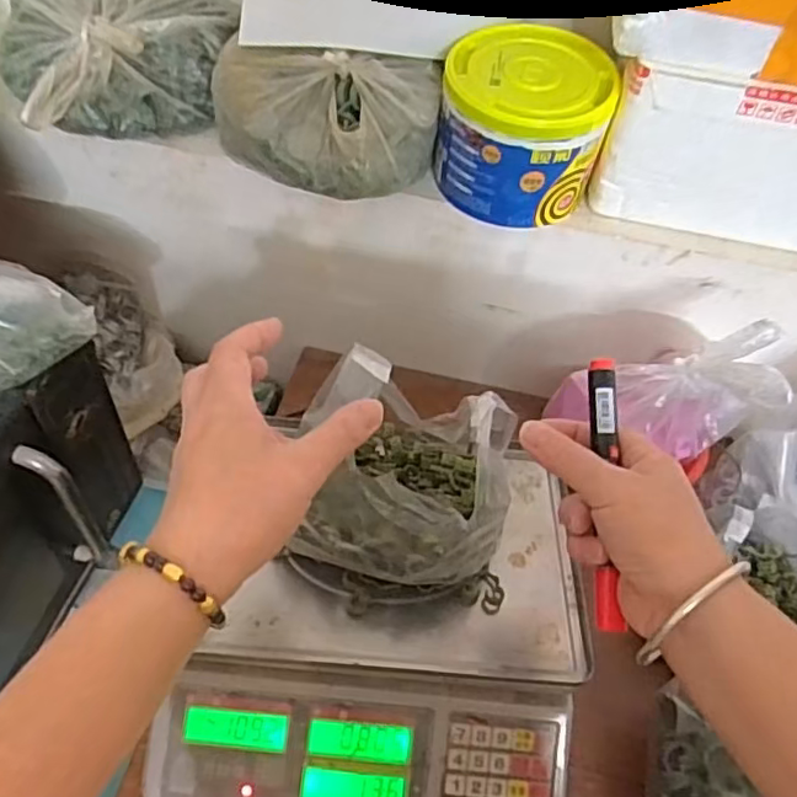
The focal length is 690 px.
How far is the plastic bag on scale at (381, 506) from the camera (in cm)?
45.1
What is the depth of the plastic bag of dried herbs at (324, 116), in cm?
57.1
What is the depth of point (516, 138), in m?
0.53
